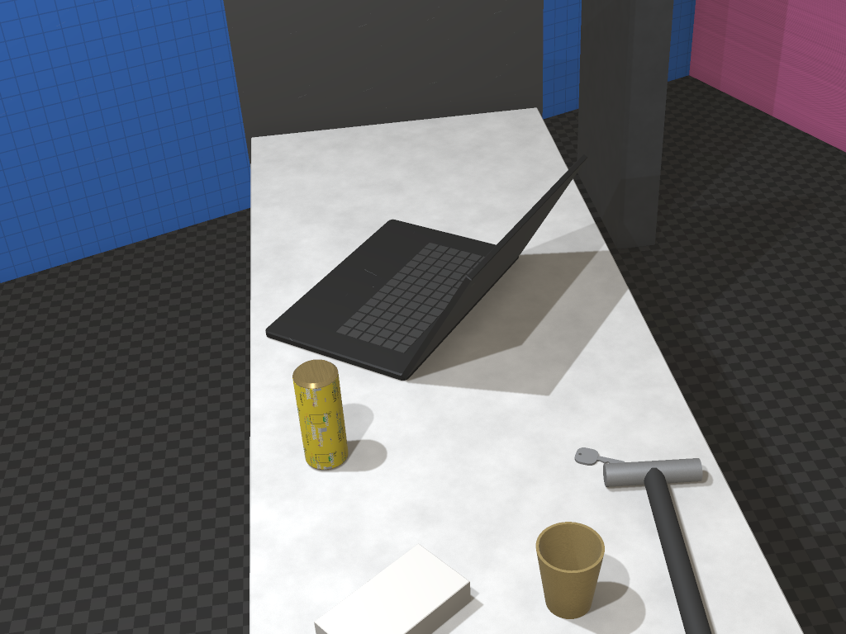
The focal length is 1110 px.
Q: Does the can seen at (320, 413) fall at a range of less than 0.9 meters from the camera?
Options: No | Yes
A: No
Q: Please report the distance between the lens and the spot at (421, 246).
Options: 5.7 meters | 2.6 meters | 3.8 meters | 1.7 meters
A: 1.7 meters
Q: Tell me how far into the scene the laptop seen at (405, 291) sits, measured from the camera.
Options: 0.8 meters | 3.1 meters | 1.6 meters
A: 1.6 meters
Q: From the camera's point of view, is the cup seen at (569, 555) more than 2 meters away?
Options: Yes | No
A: No
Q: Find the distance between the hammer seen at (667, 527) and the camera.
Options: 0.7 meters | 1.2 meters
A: 1.2 meters
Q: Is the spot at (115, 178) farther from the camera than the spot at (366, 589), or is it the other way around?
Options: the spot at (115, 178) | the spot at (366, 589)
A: the spot at (115, 178)
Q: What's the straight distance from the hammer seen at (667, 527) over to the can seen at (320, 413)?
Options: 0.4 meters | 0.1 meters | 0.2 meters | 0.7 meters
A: 0.4 meters
